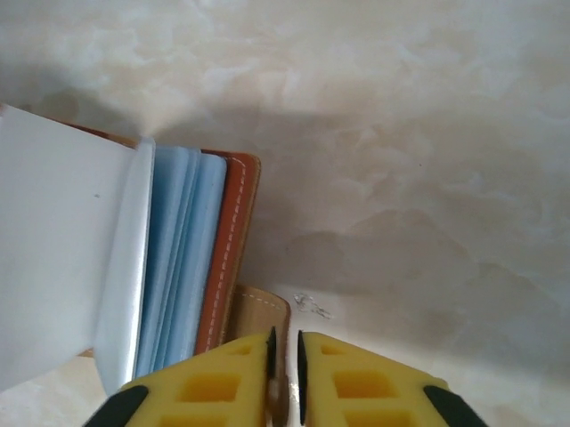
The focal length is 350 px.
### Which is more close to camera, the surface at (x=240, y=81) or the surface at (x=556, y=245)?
The surface at (x=556, y=245), I think.

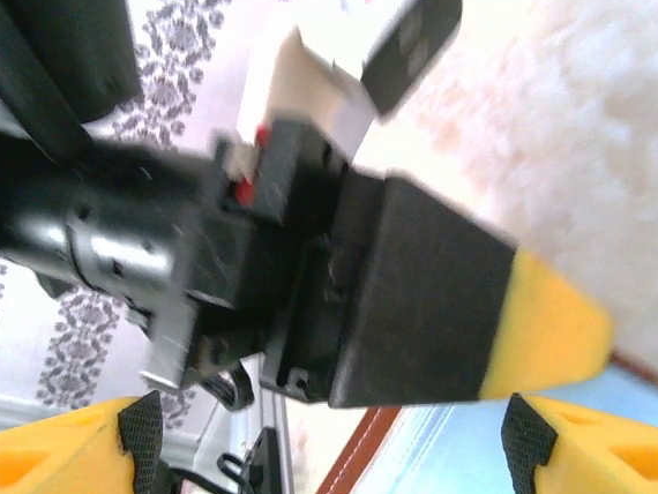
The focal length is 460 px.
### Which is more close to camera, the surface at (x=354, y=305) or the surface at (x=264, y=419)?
The surface at (x=354, y=305), I think.

